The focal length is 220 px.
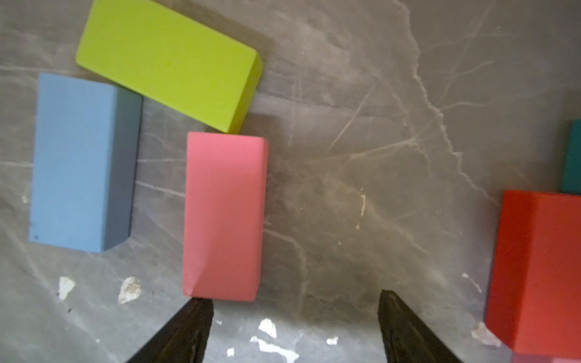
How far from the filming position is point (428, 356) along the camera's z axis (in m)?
0.062

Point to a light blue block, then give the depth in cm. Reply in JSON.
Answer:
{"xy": [81, 161], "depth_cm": 8.3}

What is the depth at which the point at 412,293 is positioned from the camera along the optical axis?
0.328ft

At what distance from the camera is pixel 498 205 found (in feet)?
0.316

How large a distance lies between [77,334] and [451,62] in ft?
0.653

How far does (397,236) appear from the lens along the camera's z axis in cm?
9.7

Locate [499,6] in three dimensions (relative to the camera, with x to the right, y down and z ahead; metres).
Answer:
(0.086, -0.067, 0.088)

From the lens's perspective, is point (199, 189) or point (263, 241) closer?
point (199, 189)

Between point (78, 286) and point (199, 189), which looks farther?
point (78, 286)

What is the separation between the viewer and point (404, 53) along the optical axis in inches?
3.55

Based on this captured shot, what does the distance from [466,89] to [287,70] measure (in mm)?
76

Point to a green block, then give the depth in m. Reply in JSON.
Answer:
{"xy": [168, 56], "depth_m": 0.079}

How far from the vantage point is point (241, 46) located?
77 millimetres

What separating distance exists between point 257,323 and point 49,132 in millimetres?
110

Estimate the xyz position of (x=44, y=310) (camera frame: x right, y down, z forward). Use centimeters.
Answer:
(-11.2, 5.4, 10.0)

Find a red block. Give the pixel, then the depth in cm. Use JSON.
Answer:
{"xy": [544, 271], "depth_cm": 8.5}

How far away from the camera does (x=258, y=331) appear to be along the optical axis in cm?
10.1

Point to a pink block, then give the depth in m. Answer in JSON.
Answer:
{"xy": [224, 214], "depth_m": 0.073}

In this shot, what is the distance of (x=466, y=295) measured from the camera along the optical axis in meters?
0.100

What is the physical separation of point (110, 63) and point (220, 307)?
102 millimetres
